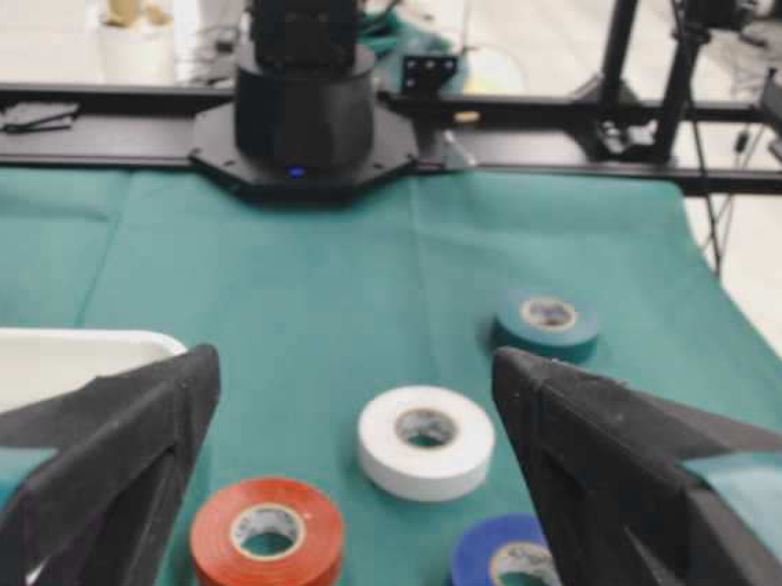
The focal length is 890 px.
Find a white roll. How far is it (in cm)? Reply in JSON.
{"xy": [425, 437], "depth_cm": 52.2}
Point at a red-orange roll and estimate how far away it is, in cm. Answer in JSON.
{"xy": [255, 585], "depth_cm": 40.6}
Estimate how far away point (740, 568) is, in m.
0.08
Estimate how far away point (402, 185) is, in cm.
81.0
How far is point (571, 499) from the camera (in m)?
0.14
